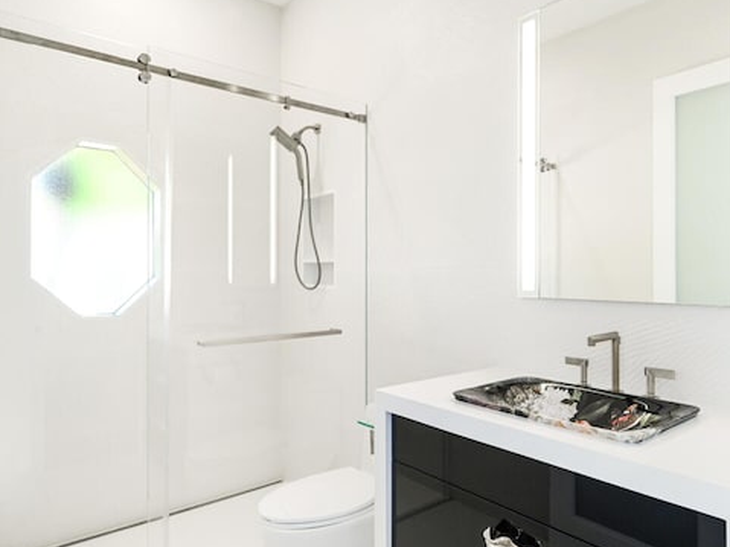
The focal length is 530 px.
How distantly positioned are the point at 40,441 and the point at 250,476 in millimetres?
807

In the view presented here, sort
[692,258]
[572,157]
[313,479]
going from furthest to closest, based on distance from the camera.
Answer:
[313,479], [572,157], [692,258]

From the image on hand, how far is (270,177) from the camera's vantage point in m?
2.31

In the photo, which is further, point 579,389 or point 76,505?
point 76,505

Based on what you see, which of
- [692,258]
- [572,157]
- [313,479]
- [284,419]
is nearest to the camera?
[692,258]

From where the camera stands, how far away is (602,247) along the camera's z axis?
1533 mm

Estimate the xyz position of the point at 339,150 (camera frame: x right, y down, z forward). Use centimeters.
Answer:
(-12, -59, 255)

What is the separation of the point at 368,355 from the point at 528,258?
40.2 inches

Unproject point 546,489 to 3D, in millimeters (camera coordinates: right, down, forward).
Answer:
(393, 469, 1107)

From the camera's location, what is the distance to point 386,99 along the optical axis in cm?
239

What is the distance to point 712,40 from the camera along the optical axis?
1276 mm

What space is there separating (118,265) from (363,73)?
1371 mm

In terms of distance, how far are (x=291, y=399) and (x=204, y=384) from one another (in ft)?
1.33

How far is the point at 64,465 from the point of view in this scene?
2158mm

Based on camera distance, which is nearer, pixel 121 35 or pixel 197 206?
pixel 197 206

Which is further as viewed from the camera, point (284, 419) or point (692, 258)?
point (284, 419)

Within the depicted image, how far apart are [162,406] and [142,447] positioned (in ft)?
1.44

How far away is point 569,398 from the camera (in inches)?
57.2

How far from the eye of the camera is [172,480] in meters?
2.10

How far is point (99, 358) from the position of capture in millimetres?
2356

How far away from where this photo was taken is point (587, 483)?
103 cm

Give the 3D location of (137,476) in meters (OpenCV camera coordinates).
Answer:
(-0.97, 0.88, 2.37)

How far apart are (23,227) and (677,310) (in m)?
2.20
